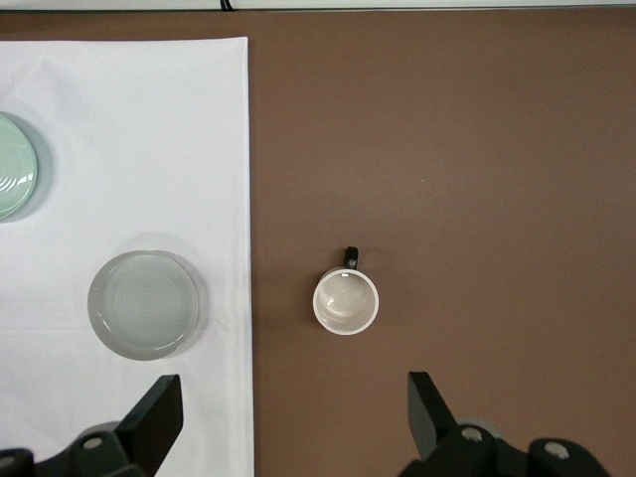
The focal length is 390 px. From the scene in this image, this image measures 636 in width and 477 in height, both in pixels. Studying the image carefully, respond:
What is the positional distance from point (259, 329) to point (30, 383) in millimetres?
414

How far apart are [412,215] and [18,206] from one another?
2.166ft

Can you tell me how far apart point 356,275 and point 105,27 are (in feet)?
1.93

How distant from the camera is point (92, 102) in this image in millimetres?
642

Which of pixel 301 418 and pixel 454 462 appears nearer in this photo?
pixel 454 462

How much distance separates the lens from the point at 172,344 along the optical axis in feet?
2.11

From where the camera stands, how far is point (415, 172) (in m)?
0.63

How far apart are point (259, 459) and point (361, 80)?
0.66 metres

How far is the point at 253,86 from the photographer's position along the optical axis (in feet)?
2.08

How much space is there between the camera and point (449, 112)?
2.045 ft

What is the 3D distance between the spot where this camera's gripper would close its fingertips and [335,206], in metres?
0.48

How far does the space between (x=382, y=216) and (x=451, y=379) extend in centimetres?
29.4

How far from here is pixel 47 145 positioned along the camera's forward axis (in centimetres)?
64.6

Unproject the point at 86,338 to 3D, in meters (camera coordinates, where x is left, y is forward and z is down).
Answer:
(0.401, 0.654, 0.169)

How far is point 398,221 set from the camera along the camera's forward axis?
2.069 feet

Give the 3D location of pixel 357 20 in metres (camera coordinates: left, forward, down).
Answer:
(-0.060, 0.624, -0.359)

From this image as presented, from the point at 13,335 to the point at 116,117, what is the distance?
41.6 cm

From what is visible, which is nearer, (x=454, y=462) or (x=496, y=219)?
(x=454, y=462)

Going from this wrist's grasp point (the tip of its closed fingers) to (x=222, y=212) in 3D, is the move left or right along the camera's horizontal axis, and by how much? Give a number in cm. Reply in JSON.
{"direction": "left", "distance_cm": 15.3}

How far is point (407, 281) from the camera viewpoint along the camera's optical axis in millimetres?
633

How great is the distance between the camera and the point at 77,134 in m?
0.64

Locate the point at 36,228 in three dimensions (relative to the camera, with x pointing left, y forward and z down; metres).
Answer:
(0.486, 0.651, -0.021)

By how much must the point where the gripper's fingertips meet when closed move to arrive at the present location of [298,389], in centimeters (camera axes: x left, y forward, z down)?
(2.6, 48.0, 19.0)

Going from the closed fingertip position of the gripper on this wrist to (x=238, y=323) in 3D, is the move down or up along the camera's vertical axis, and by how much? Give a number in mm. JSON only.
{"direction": "down", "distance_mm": 80}
